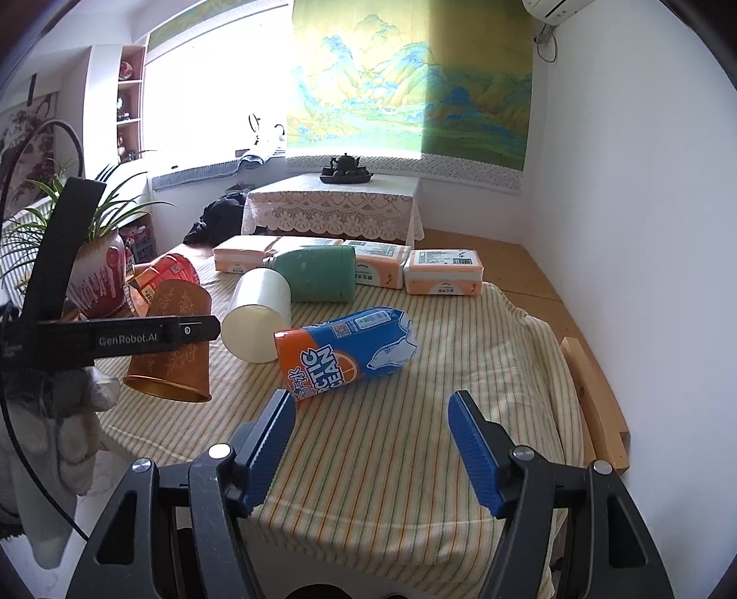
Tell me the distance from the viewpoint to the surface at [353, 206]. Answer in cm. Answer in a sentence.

I'd say 106.5 cm.

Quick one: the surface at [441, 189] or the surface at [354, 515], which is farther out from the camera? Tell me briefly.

Farther: the surface at [441, 189]

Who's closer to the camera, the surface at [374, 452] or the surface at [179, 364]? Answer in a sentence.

It's the surface at [179, 364].

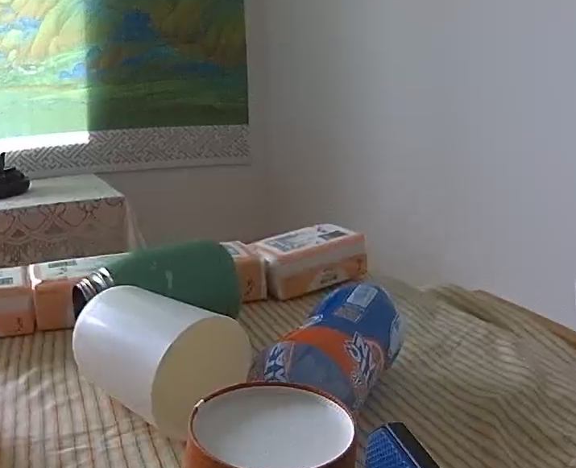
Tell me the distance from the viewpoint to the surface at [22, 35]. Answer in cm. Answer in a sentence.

I'd say 144.7 cm.

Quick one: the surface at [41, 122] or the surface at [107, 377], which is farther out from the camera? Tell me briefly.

Farther: the surface at [41, 122]

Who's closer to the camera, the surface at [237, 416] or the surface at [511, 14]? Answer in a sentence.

It's the surface at [237, 416].

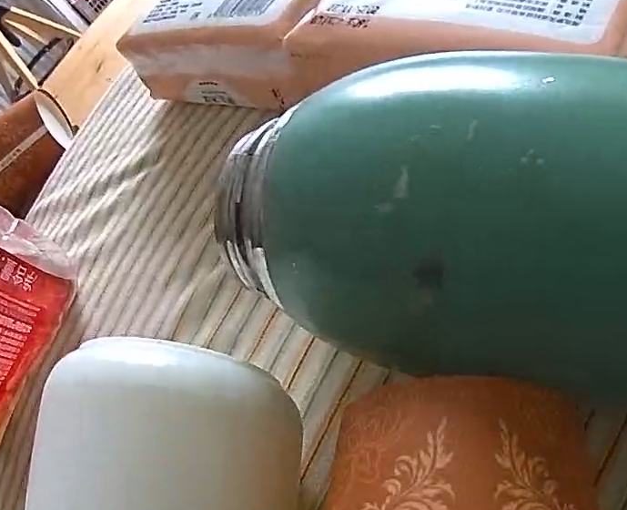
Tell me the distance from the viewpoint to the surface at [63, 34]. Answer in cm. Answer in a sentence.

I'd say 192.7 cm.

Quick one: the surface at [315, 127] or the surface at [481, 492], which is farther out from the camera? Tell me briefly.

Farther: the surface at [315, 127]

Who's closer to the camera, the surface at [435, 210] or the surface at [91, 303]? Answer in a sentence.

It's the surface at [435, 210].

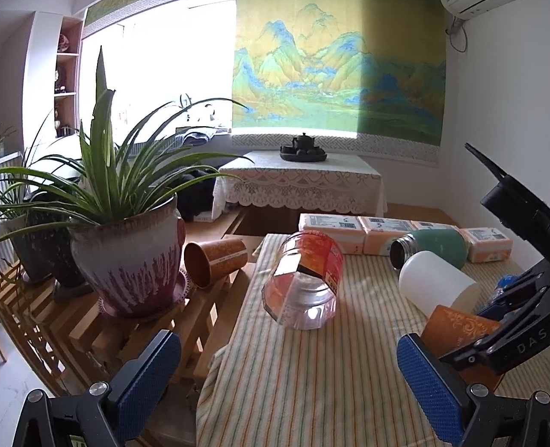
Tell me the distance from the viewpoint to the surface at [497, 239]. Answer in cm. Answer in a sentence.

I'd say 39.1 cm.

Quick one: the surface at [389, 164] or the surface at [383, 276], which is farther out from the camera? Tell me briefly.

Farther: the surface at [389, 164]

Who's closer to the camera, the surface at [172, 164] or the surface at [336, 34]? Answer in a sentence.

It's the surface at [172, 164].

